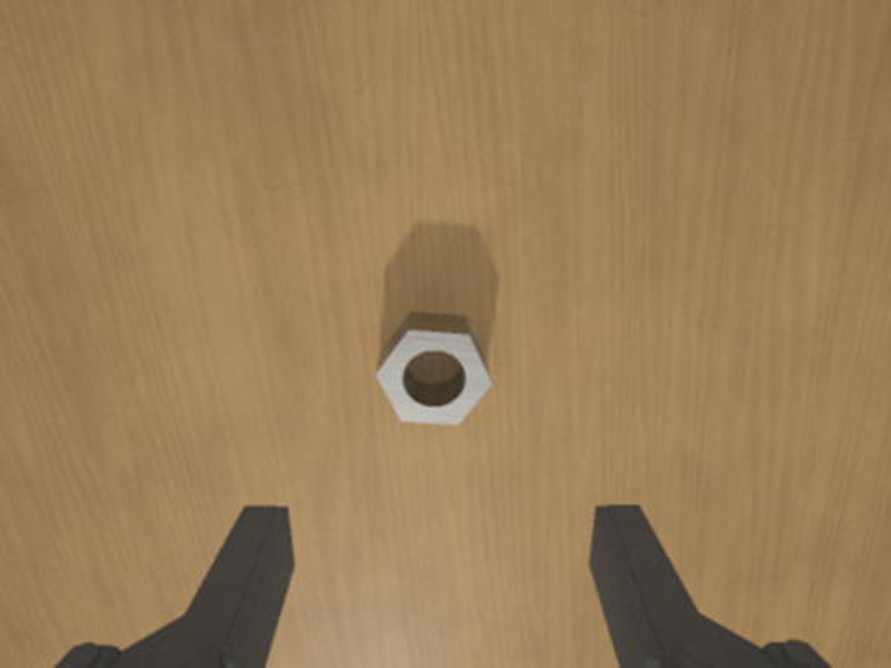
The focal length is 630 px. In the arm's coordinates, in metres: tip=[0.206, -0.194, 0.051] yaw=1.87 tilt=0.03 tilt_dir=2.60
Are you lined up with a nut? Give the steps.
Nut: pixel (430, 395)
Going straight down, the gripper lands at: (436, 370)
Offset right in the image ≈ -0.003 m
Offset up in the image ≈ -0.005 m
Image right, in the arm's axes = (cos(yaw), sin(yaw)) = (cos(1.87), sin(1.87)) = (-0.295, 0.956)
Image up, in the arm's axes = (-sin(yaw), cos(yaw)) = (-0.956, -0.295)
Move = offset right × image right + offset up × image up = -0.003 × (-0.295, 0.956) + (-0.005) × (-0.956, -0.295) = (0.006, -0.001) m
New position = tip + move = (0.206, -0.194) + (0.006, -0.001) = (0.212, -0.195) m
Distance to move = √(0.006² + (-0.001)²) = 0.006 m
Lined up (within 0.02 m)? 0.006 < 0.02, so yes
